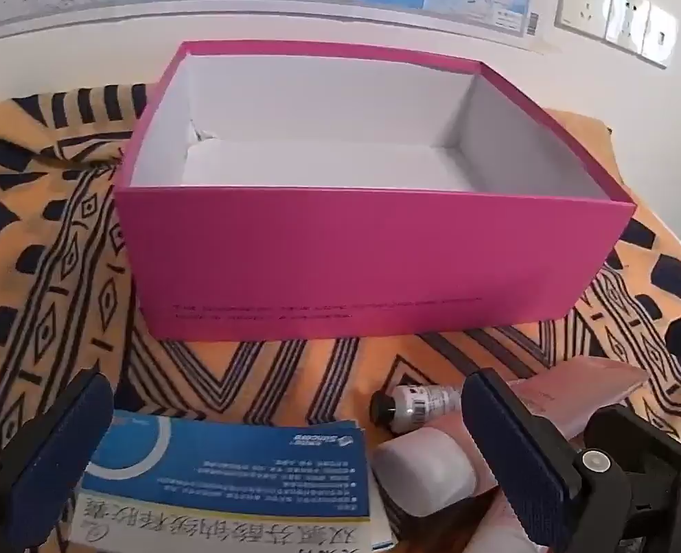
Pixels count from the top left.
pixel column 285, row 330 range from camera	23.6cm.
pixel column 127, row 372 range from camera	20.7cm.
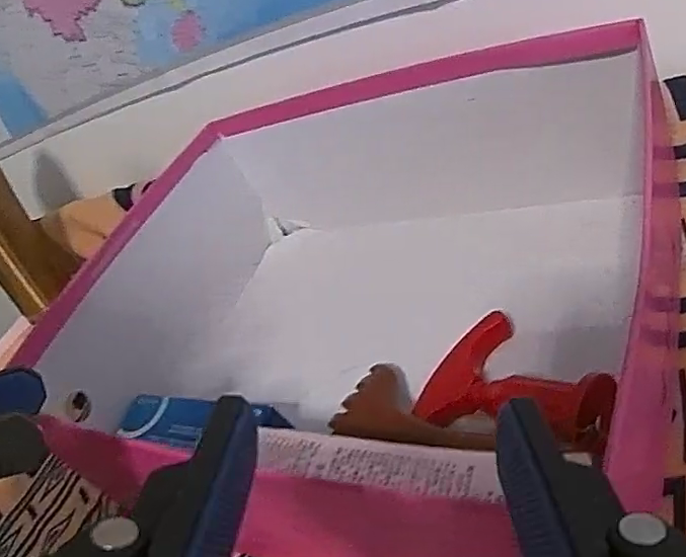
pixel column 219, row 507 range from camera	8.5cm.
pixel column 478, row 122 range from camera	33.3cm.
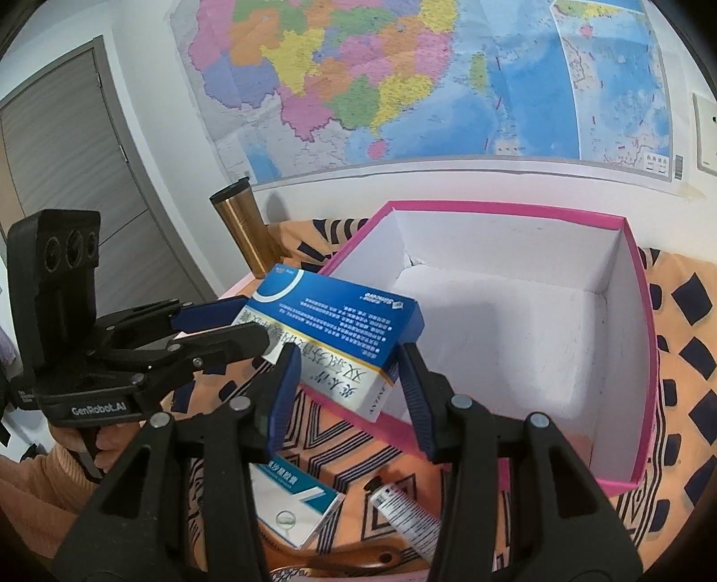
pixel column 432, row 496 range from camera	16.3cm.
pixel column 538, row 131 range from camera	21.4cm.
